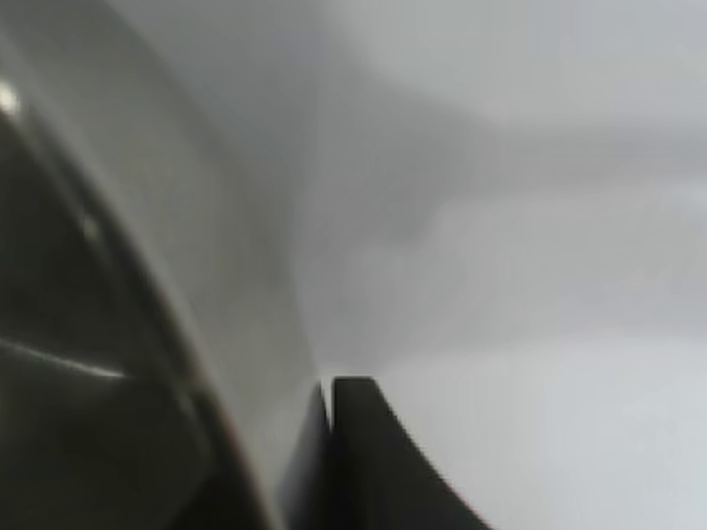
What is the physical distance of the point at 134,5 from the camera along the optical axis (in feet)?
0.51

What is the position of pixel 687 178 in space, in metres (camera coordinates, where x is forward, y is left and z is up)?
(0.143, -0.054, 0.014)

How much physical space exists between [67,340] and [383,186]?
0.07 metres

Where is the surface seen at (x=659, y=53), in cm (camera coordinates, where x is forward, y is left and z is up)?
(14.0, -4.9, 3.4)

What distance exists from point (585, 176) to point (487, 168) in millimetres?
16

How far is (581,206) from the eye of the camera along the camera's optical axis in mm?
147

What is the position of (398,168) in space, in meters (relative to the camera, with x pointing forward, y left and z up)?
(0.152, -0.008, 0.017)

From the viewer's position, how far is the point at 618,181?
0.14 metres

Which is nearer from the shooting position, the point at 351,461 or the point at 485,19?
the point at 351,461

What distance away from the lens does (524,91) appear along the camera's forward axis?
0.476ft

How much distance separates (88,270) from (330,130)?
0.05 metres

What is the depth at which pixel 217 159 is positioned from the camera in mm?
158

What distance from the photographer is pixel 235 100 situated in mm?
155

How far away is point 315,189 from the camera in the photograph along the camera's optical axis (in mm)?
156

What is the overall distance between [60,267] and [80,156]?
0.02 m

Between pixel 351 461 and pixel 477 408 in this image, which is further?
pixel 477 408

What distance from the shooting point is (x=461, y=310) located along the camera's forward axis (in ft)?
0.51

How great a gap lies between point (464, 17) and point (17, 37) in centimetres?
8.5

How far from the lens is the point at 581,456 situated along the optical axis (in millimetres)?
157

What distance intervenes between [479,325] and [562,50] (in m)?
0.05
